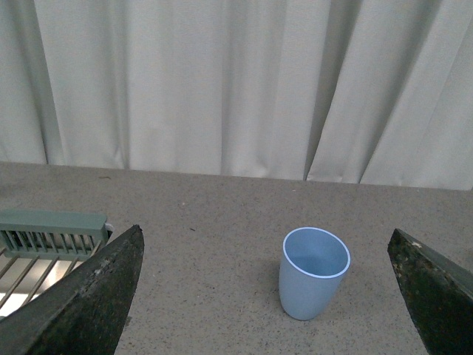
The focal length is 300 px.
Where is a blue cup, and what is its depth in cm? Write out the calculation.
Position in the image: (315, 258)
Edge pixels: (308, 320), (319, 229)
Apparent size = √((319 − 308)² + (320 − 229)²) = 92 px
Actual size ≈ 11.6 cm
Depth = focal length × actual size / apparent size = 300 × 11.6 / 92 = 37.8 cm
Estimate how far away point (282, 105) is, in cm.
58.1
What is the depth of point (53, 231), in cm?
45.6
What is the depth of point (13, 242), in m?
0.465
